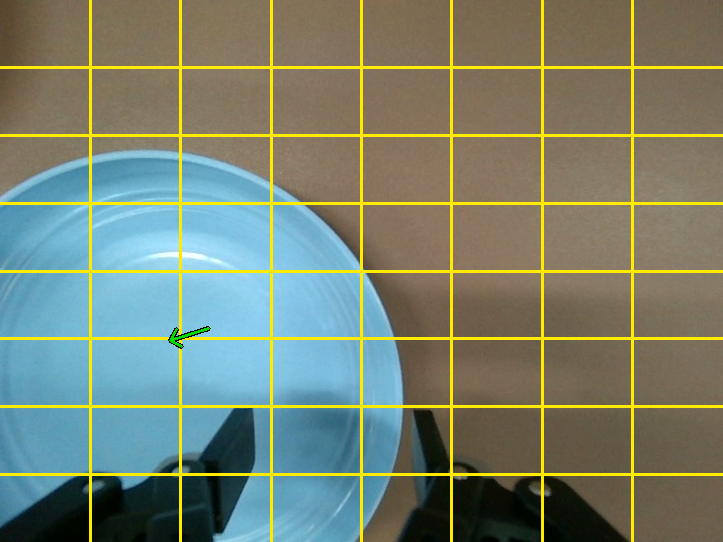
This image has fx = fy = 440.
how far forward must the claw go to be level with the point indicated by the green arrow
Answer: 3.1 centimetres
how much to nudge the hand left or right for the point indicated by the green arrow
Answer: left 7.4 centimetres
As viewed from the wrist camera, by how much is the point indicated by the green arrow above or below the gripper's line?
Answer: up 2.7 centimetres
